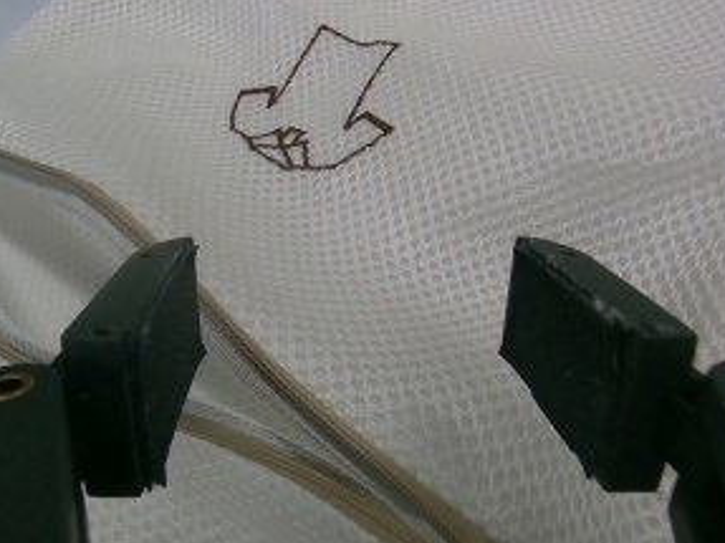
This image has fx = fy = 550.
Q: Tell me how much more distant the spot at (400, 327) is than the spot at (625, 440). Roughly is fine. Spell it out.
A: Seven centimetres.
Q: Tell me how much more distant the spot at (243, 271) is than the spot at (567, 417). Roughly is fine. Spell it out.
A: Seven centimetres.
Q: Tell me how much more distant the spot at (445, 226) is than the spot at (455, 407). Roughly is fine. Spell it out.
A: Three centimetres.
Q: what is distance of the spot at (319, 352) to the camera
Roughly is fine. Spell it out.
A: Fourteen centimetres.
